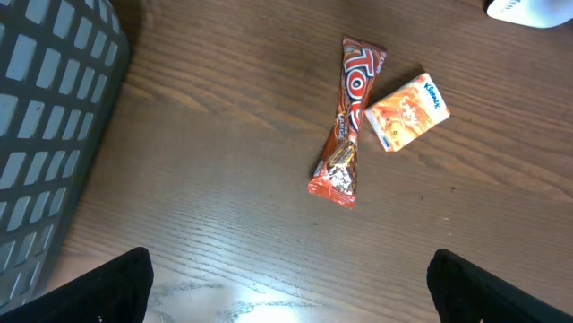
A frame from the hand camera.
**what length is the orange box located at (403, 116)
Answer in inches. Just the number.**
3.1

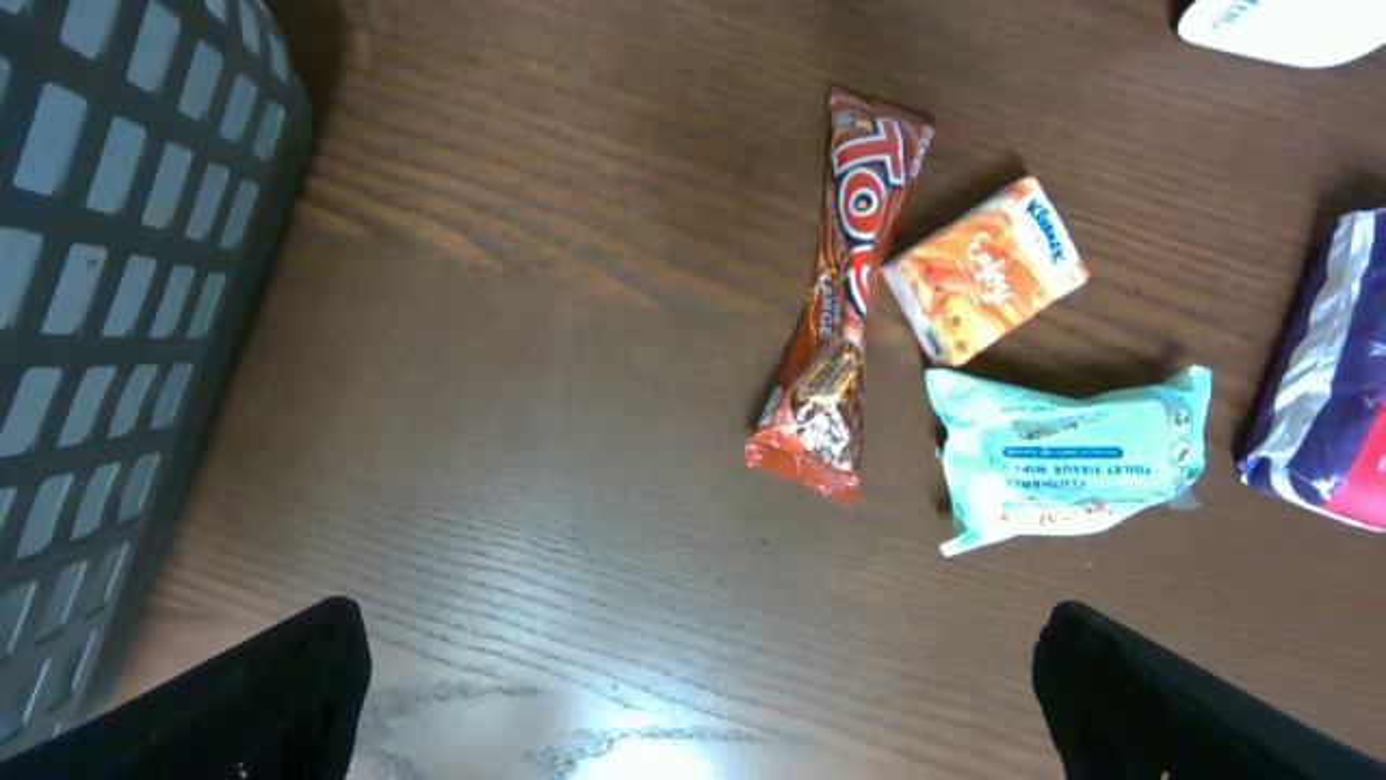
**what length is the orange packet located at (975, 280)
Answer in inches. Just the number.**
3.0

